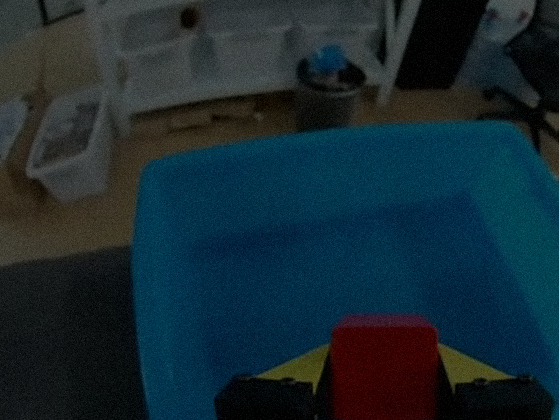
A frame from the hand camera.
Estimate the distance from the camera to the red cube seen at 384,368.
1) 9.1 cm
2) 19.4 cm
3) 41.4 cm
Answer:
1
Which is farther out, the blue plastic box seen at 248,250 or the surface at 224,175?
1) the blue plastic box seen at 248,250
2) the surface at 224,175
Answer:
1
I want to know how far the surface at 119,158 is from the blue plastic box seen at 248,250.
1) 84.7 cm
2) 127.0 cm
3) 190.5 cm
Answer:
2
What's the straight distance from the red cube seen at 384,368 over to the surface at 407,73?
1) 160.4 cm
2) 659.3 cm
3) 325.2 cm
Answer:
1
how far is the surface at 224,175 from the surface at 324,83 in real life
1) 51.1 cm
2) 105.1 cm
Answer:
2
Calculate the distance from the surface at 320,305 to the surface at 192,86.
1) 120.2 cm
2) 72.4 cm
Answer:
1
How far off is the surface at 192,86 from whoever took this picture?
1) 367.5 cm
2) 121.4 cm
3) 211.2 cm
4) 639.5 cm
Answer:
2
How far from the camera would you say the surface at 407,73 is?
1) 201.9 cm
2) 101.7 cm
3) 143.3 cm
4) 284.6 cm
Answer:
3
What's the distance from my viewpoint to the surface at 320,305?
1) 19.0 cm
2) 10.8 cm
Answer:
1
